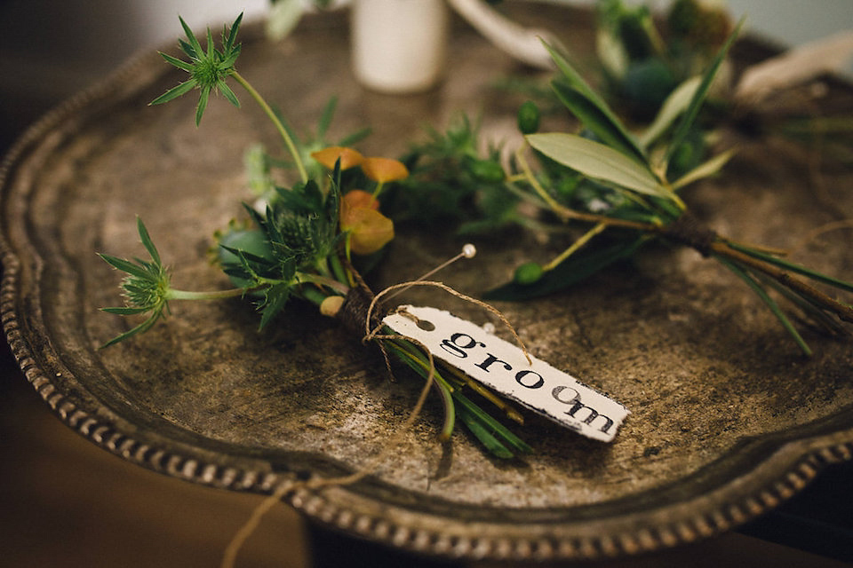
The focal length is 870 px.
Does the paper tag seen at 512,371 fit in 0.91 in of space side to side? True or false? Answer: True
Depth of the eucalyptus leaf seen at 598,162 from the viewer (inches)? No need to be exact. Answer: 9 in
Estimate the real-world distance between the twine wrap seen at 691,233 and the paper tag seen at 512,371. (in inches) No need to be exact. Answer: 3 in
